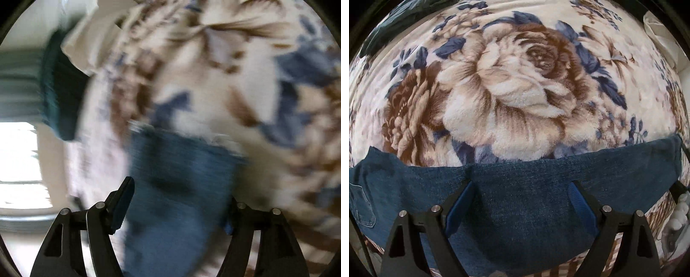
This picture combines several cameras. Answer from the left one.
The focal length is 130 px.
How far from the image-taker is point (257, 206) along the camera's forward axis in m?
0.072

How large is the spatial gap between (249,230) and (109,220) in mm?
80

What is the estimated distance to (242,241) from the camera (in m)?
0.043

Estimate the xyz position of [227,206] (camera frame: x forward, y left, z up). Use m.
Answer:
(0.076, -0.040, -0.043)

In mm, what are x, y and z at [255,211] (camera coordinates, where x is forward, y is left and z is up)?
(61, -54, -42)

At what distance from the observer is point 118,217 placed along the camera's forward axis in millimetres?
73

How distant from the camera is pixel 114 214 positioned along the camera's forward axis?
2.70 inches

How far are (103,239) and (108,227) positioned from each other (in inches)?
0.65

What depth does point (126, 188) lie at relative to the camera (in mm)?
97

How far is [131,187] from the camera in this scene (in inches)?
4.28

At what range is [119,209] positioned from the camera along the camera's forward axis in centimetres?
7.8

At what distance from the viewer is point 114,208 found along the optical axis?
0.072 meters

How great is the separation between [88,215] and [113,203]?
0.020m

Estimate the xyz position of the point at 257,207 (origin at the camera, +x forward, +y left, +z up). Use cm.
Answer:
(7.2, -6.5, -4.7)

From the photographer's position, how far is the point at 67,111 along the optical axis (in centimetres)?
40.9

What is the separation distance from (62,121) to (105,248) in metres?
0.577
